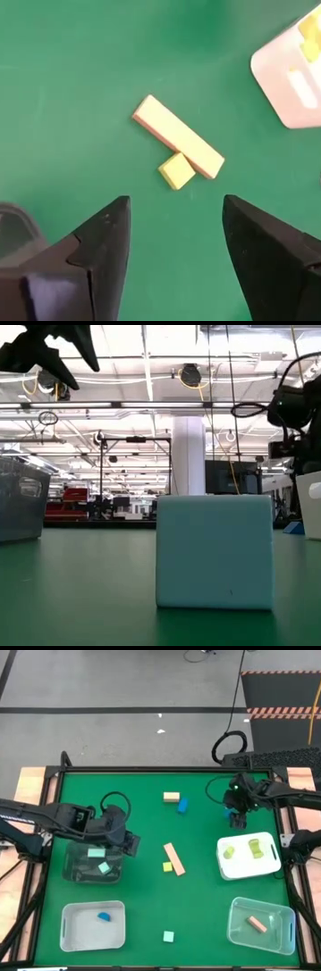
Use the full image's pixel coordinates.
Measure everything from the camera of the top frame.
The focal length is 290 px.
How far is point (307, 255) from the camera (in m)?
0.062
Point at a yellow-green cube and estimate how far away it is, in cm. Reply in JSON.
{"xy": [175, 169], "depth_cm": 32.3}
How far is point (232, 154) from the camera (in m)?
0.375
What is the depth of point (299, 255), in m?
0.063
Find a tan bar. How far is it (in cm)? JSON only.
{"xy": [178, 136], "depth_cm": 32.6}
